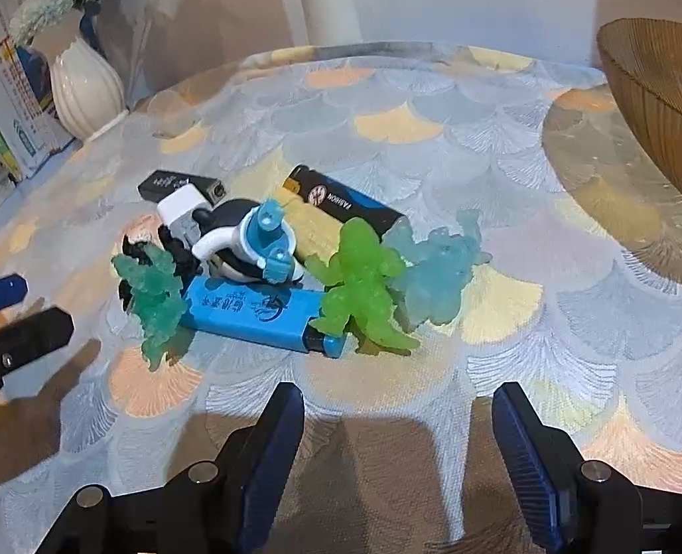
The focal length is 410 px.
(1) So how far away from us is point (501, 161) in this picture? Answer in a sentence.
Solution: The distance between the lens and point (501, 161) is 21.0 cm.
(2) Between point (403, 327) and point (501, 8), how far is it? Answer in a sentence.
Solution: The straight-line distance between point (501, 8) and point (403, 327) is 35.1 cm.
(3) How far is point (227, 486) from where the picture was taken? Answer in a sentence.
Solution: Along the camera's viewing axis, point (227, 486) is 7.3 cm out.
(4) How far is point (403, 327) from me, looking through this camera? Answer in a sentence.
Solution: The camera sees point (403, 327) at a depth of 14.4 cm.
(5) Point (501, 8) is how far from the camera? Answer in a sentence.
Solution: The camera sees point (501, 8) at a depth of 31.2 cm.
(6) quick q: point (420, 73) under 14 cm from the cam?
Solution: No
